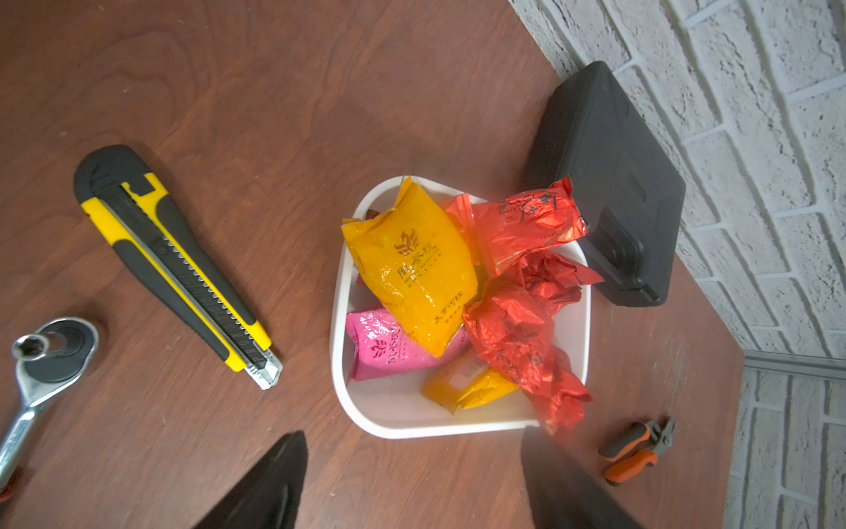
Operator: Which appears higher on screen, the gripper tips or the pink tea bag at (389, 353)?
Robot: The pink tea bag at (389, 353).
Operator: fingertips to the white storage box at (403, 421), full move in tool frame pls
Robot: Left by 0.01 metres, down by 0.09 metres, forward by 0.07 metres.
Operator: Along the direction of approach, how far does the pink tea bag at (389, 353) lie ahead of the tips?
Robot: 0.11 metres.
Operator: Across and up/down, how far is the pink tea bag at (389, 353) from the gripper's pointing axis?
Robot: Left by 0.02 metres, down by 0.07 metres.
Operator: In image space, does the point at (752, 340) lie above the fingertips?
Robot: Yes.
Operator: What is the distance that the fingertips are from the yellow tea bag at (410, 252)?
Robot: 0.10 metres.
